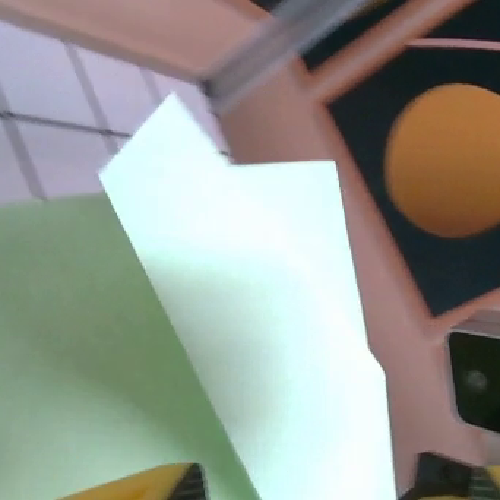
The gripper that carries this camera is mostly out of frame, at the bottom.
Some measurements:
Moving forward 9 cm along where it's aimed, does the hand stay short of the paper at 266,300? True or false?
false

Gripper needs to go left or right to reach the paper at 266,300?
It's left for the paper at 266,300.

